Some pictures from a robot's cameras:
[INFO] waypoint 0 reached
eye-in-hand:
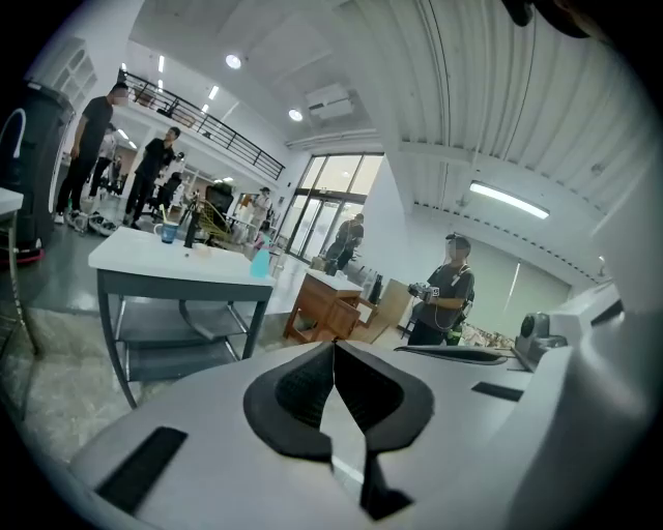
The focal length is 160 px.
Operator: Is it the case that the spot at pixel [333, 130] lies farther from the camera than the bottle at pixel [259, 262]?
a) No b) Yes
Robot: b)
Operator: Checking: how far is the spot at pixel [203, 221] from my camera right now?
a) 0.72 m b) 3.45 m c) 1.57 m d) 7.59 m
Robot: c)
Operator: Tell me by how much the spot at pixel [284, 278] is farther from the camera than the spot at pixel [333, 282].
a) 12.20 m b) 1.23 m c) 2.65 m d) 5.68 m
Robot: b)
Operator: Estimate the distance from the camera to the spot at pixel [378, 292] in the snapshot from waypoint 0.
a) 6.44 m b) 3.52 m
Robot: b)
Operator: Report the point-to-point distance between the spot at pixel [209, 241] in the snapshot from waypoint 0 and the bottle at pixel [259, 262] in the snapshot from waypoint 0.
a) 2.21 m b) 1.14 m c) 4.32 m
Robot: a)
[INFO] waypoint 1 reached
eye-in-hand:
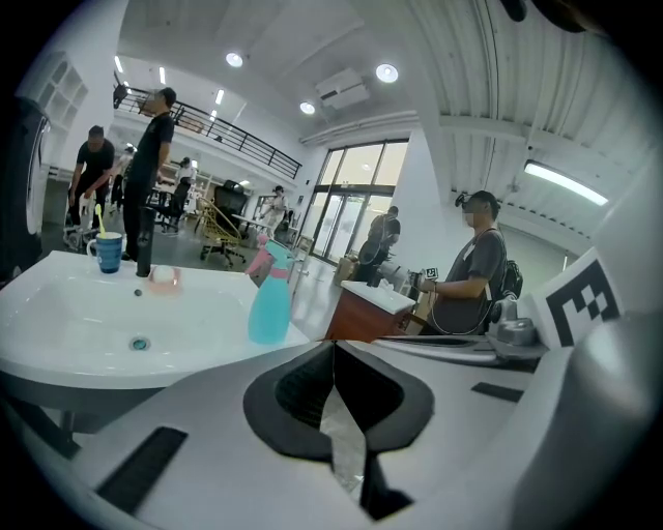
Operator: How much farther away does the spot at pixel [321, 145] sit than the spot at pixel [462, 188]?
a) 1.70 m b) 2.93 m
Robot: b)
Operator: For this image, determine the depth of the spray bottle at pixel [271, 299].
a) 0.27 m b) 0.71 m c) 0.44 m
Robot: a)
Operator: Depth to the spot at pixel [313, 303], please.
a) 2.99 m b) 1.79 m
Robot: b)
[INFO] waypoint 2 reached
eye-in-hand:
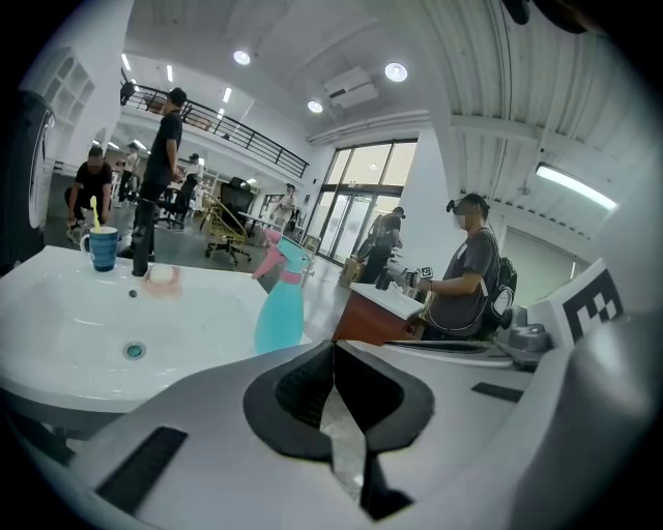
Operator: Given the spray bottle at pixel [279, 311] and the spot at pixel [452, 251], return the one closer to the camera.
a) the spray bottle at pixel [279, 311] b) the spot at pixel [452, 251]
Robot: a)
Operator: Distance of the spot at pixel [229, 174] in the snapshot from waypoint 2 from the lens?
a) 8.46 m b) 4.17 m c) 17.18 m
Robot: b)
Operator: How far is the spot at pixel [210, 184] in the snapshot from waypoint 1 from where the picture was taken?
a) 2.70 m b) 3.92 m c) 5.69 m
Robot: b)
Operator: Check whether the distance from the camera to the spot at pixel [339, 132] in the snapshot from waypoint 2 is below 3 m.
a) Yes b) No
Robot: b)
